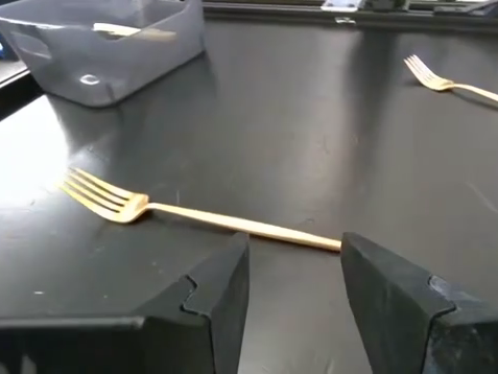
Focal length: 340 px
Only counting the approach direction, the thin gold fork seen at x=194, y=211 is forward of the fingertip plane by 4.4 in.
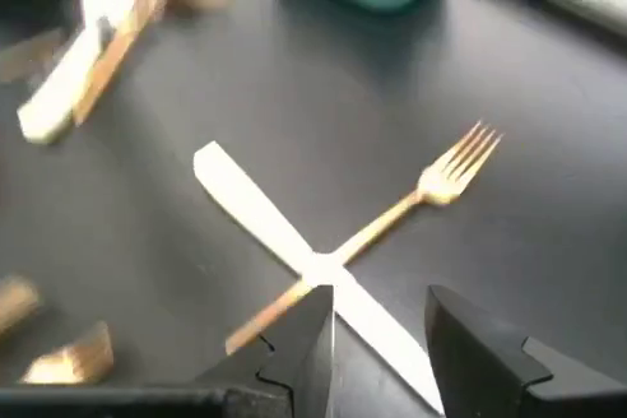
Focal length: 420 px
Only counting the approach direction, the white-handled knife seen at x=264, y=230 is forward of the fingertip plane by 6.3 in.
